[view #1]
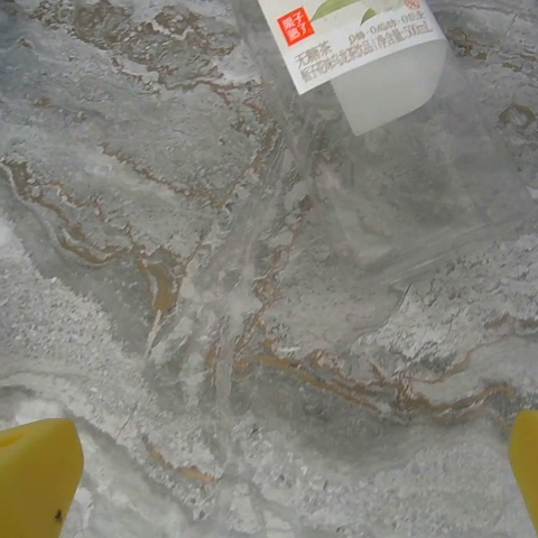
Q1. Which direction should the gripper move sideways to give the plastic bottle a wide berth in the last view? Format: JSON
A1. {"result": "left"}

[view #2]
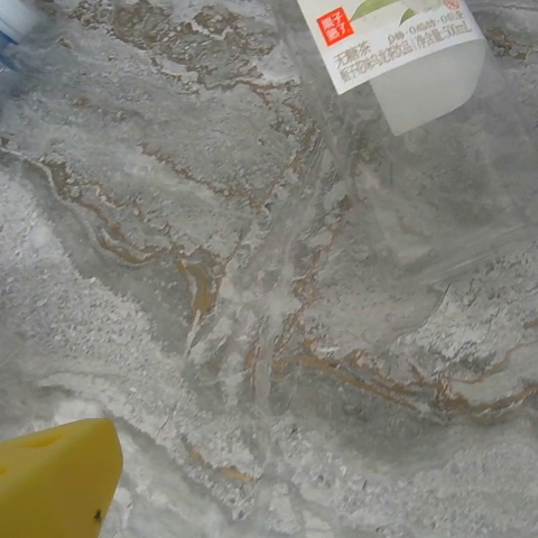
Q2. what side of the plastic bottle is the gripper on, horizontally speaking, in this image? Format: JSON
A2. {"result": "left"}

